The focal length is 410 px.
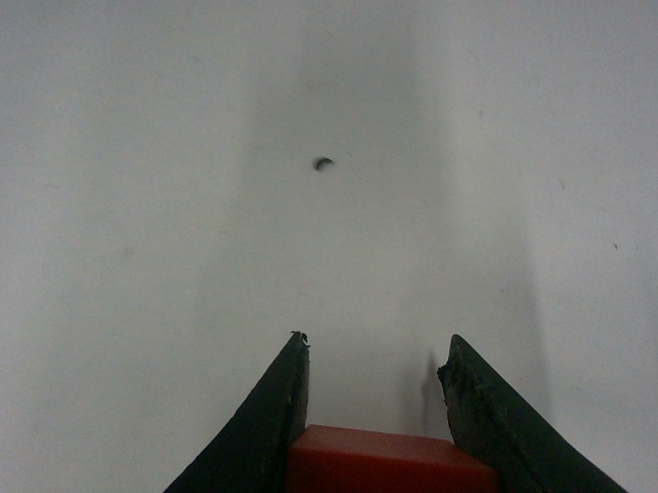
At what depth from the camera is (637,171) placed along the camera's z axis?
0.13 metres

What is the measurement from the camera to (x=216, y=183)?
141mm

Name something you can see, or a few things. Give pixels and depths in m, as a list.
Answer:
- magnetic block [391,463]: 0.069 m
- white tabletop [207,205]: 0.139 m

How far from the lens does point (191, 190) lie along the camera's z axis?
14.1 centimetres

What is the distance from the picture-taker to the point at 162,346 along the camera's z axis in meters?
0.13

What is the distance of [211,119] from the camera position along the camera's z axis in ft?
0.49

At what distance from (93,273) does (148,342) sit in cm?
3.2

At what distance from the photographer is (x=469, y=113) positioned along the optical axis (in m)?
0.14

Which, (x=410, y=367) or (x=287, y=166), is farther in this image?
(x=287, y=166)

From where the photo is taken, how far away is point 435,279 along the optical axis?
0.12 m

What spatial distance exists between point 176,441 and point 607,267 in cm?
13.7

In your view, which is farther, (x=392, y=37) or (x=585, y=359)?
(x=392, y=37)

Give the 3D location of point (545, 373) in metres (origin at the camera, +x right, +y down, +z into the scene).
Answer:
(0.058, 0.033, 0.115)

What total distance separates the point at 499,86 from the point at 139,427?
0.16 meters

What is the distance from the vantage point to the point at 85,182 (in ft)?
0.48

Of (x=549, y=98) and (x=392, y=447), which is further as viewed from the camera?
(x=549, y=98)

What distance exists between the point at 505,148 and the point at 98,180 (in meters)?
0.14

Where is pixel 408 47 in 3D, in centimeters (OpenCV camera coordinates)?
(2.6, -7.7, 15.2)
